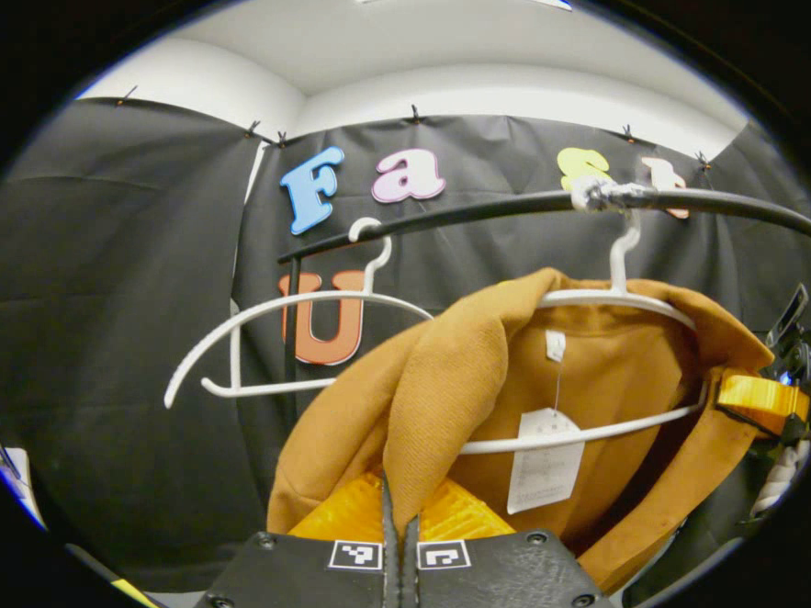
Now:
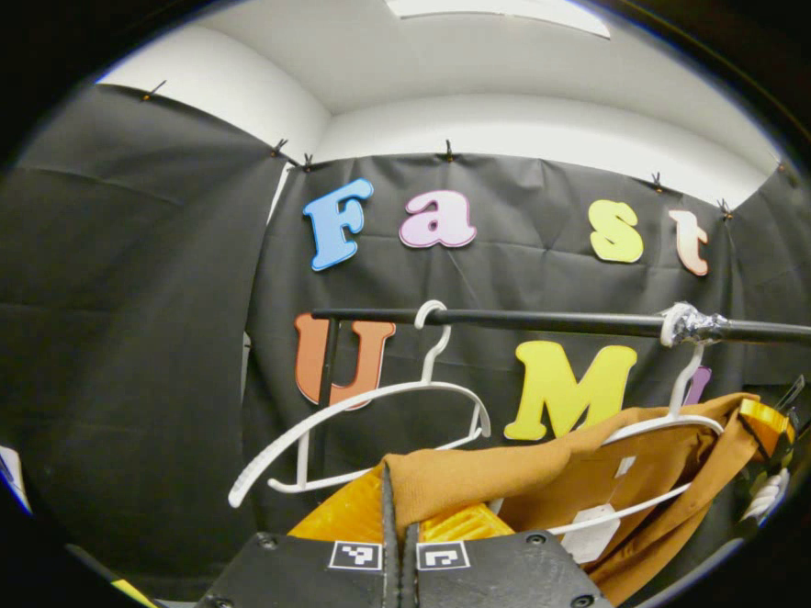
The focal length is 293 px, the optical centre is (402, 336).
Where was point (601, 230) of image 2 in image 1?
[571, 175]
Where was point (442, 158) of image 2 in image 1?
[409, 121]
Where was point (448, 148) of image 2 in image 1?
[414, 112]
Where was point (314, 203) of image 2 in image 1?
[290, 174]
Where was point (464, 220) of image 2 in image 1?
[433, 174]
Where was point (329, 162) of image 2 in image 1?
[302, 136]
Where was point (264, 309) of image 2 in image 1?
[250, 276]
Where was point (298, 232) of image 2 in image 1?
[277, 202]
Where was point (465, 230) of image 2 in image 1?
[434, 182]
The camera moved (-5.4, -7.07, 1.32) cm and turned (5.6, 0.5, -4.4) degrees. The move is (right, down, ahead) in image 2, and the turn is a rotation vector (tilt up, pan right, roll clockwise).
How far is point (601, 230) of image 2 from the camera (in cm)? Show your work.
Same point in image 1: (571, 175)
Lens distortion: too large to triangulate
Estimated depth ≈ 61.3 cm
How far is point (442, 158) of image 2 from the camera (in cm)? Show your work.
Same point in image 1: (409, 121)
Lens distortion: too large to triangulate
Estimated depth ≈ 74.7 cm
